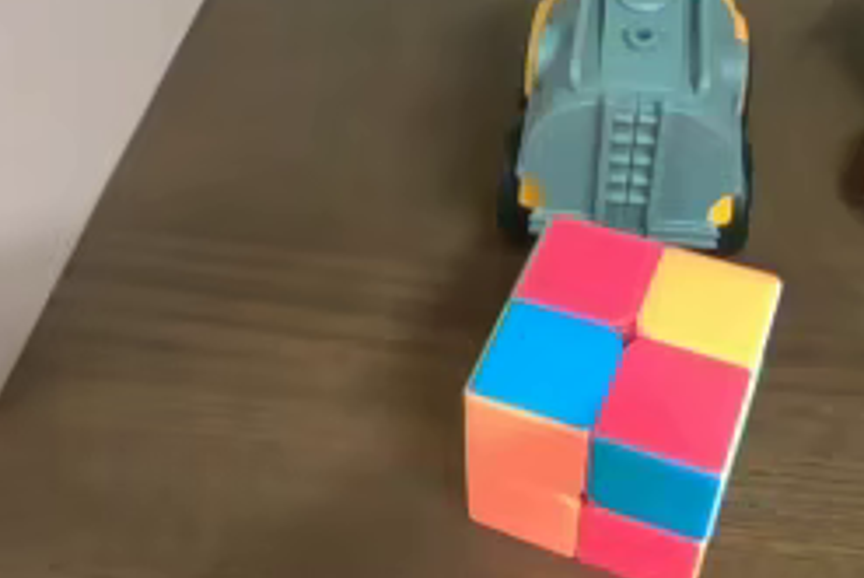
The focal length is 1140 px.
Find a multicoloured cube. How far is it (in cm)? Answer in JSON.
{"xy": [610, 394], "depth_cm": 21.0}
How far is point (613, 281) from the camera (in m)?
0.229
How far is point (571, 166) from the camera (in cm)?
25.3
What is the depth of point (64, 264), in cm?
29.7
